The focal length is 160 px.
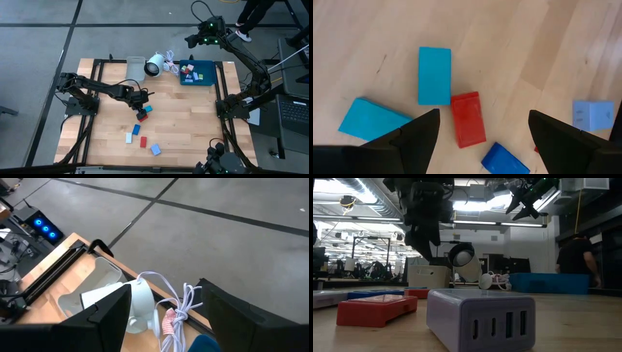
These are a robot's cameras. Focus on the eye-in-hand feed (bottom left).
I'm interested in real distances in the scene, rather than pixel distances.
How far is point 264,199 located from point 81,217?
2606 mm

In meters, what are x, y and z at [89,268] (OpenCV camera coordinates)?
(-0.260, 0.018, 0.634)

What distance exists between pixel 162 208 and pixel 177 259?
0.909 metres

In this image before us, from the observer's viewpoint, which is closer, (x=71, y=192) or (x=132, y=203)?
(x=132, y=203)

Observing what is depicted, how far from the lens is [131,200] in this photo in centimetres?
246.2

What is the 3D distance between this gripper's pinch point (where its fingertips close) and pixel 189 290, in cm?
31.9

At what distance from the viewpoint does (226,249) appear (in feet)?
4.860

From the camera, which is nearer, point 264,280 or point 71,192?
point 264,280

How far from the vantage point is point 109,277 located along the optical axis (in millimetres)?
564

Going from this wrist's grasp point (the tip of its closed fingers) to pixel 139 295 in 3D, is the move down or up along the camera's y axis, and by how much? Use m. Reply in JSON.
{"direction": "down", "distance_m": 0.053}

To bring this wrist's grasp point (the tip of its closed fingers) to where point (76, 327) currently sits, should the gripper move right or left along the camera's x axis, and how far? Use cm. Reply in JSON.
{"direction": "left", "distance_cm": 3.3}

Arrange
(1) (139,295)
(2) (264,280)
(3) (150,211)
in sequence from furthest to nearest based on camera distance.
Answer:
(3) (150,211), (2) (264,280), (1) (139,295)

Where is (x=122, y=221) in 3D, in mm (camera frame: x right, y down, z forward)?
(-455, -605, 2234)

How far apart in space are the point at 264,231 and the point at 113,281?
1550 mm

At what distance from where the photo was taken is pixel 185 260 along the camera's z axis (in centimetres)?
154.3

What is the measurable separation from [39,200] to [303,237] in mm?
4830

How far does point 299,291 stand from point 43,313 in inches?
61.10

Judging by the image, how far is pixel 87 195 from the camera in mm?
3029

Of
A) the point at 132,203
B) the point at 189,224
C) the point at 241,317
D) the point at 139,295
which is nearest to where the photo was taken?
the point at 241,317

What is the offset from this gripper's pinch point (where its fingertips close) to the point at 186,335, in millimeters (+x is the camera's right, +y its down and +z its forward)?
(70, 157, 273)

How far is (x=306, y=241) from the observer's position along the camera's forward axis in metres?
1.299

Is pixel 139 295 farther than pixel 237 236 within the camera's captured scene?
No

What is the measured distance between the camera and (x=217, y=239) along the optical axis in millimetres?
1577

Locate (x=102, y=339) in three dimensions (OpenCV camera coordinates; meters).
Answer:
(-0.020, 0.029, 0.061)

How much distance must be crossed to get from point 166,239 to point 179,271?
45.8 centimetres

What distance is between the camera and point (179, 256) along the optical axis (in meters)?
1.594

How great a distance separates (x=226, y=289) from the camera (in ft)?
4.191
